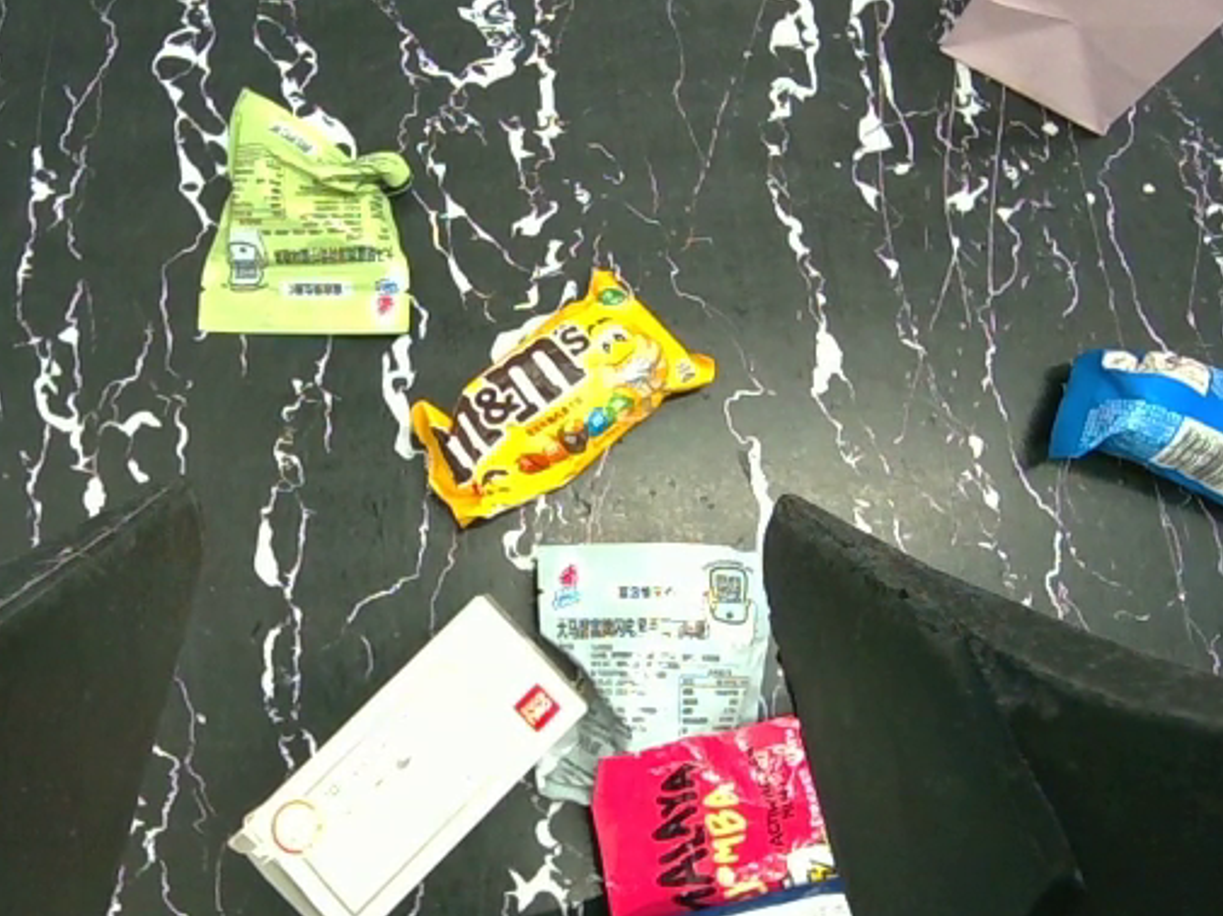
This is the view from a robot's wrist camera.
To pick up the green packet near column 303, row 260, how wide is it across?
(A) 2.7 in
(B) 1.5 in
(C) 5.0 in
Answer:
(A)
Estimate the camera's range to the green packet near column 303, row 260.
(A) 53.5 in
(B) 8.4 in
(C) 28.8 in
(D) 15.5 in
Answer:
(D)
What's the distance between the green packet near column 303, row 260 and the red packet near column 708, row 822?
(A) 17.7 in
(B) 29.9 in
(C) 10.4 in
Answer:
(C)
